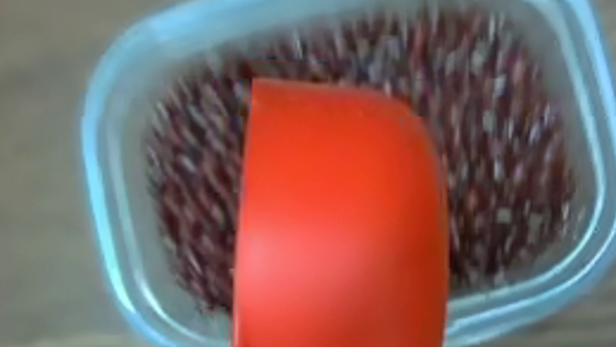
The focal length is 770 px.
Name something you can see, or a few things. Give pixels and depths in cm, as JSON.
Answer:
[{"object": "red scoop", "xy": [338, 276], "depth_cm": 8.9}]

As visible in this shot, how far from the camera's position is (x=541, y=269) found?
0.234m

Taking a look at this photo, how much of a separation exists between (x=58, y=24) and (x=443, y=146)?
0.570 ft

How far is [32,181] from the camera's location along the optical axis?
1.049 ft

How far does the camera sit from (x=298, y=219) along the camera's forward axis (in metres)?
0.090

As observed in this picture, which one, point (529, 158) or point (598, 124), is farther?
point (529, 158)

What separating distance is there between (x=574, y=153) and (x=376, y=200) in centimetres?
16.7

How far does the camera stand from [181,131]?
0.861ft

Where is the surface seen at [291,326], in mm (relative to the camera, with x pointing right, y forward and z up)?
(-2, 87, -18)

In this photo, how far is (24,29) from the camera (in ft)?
1.076

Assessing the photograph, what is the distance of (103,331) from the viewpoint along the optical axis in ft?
1.011

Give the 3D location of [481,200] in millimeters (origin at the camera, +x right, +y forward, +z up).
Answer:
(55, 251, -9)

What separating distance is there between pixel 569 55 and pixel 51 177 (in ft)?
0.673

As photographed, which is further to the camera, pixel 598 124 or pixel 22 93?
pixel 22 93

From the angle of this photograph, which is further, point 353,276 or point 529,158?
point 529,158

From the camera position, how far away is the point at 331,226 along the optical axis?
90 mm

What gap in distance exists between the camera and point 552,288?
218 millimetres

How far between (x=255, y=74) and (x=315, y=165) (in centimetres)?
17.3
